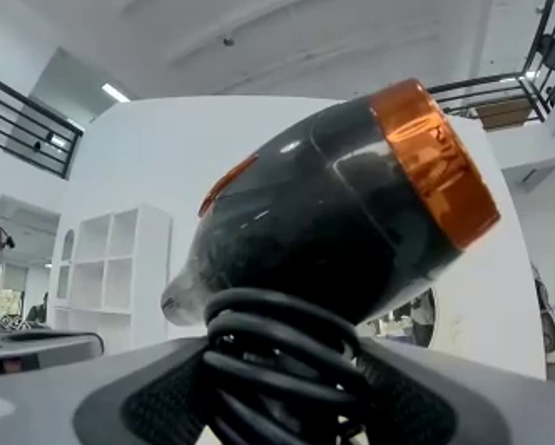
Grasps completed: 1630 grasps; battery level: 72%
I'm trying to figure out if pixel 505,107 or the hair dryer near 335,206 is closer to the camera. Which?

the hair dryer near 335,206

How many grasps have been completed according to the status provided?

1630 grasps completed

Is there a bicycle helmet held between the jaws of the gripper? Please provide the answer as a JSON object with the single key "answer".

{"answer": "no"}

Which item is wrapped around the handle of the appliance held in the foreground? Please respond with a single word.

Cord

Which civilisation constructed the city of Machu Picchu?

Machu Picchu was constructed by the Inca civilisation.

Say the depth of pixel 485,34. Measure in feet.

approx. 9.9 ft

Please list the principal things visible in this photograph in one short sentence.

The photograph shows a hair dryer with a coiled black cord, a gripper, white shelves, black railings and a white wall.

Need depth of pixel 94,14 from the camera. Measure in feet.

approx. 9.8 ft

